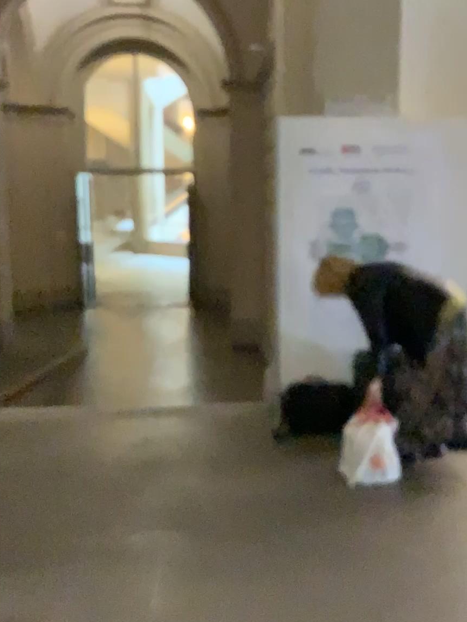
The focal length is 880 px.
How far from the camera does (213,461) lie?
192 inches

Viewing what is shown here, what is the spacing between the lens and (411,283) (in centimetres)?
464

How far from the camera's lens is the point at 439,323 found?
459 cm

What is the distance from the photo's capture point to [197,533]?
12.6 feet

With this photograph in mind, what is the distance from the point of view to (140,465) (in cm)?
479

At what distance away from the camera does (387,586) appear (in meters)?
3.28

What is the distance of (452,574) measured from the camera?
337cm

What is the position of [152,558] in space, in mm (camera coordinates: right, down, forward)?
(-332, 1018, 3595)

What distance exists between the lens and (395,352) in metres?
4.68

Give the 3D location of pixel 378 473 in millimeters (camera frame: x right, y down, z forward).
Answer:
(746, 834, 4432)

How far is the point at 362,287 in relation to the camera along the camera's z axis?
4739mm
